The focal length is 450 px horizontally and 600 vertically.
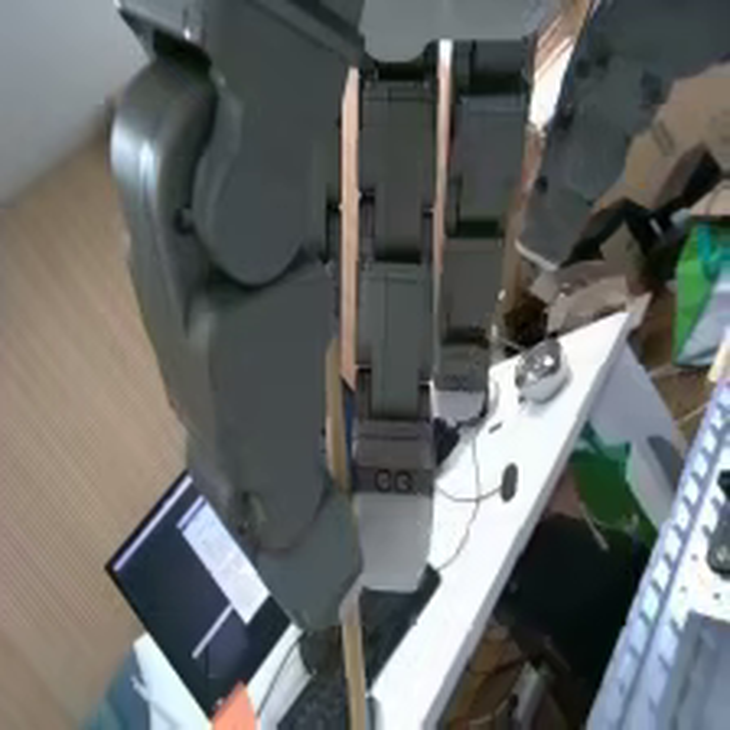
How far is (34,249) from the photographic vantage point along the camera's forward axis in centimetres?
233.1

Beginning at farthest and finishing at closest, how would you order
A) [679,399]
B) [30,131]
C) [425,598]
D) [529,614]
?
[30,131] → [679,399] → [529,614] → [425,598]

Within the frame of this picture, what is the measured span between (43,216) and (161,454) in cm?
114.4

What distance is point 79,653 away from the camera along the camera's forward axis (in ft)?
7.213

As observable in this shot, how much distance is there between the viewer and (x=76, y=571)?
7.316ft

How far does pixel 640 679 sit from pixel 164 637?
32.43 inches

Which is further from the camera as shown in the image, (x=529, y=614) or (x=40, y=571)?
(x=40, y=571)

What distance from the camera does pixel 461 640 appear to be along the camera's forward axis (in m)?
0.627

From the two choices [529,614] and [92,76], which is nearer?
[529,614]

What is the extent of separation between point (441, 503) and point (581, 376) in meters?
0.339

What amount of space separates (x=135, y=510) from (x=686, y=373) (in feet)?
8.742

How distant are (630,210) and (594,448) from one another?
1.477 meters

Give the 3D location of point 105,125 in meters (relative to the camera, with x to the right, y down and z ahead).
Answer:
(-1.512, -1.028, 2.537)

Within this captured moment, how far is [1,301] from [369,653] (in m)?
2.478

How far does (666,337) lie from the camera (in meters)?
2.088

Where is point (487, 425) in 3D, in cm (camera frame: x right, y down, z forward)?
(27.0, 10.7, 102.6)

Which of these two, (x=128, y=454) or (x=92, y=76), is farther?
(x=128, y=454)

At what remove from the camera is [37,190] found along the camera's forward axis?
2377 millimetres

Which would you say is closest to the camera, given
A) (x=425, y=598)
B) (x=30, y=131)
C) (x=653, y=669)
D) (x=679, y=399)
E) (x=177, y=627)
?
(x=653, y=669)

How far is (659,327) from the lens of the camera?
2.180m

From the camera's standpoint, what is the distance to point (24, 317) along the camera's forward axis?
2.279m

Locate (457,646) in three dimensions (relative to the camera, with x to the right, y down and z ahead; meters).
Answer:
(0.124, 0.300, 0.624)

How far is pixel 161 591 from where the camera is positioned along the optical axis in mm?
876
